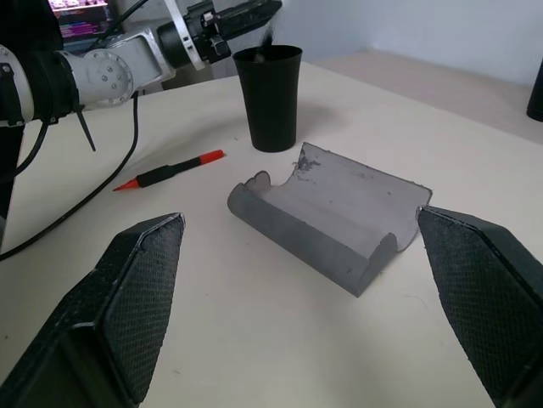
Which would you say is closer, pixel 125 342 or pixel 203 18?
pixel 125 342

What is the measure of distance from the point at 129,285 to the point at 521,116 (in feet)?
1.89

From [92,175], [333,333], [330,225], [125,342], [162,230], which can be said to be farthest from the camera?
[92,175]

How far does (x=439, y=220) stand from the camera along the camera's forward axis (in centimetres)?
8.8

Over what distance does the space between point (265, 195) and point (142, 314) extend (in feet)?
0.92

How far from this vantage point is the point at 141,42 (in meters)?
0.34

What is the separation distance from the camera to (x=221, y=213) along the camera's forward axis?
335 mm

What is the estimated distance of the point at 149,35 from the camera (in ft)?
1.11

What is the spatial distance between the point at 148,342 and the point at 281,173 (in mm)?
324

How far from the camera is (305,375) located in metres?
0.20

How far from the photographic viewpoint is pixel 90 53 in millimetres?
321

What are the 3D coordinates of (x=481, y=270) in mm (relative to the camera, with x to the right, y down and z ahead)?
(45, 14, 71)

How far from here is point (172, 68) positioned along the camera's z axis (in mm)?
362

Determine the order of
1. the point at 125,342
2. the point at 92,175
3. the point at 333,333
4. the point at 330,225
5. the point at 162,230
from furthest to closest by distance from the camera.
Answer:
the point at 92,175
the point at 330,225
the point at 333,333
the point at 162,230
the point at 125,342

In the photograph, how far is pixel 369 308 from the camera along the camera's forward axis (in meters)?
0.23

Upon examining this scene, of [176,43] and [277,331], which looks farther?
[176,43]

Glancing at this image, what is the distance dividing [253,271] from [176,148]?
254 mm

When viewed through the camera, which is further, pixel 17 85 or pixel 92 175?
pixel 92 175

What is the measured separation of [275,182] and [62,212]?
232mm

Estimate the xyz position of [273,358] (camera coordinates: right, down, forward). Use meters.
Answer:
(0.004, 0.096, 0.208)

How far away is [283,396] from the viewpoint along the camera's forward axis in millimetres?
188

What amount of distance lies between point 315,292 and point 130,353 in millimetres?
197

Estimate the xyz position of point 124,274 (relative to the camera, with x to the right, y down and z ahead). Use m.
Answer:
(-0.027, 0.014, 0.064)
